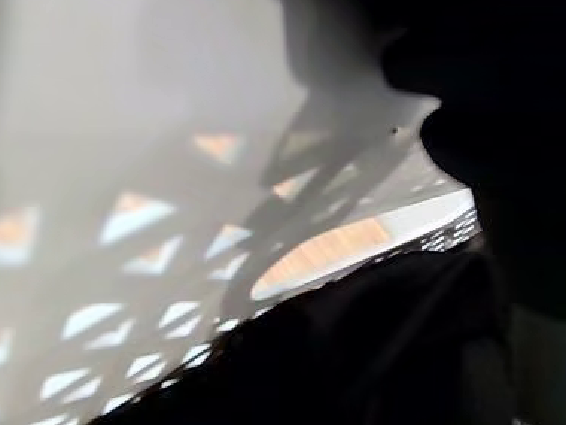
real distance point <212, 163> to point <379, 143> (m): 0.04
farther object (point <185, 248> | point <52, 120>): point <185, 248>
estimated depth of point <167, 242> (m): 0.07
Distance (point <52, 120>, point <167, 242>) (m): 0.03
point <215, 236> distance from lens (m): 0.08
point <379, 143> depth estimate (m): 0.09
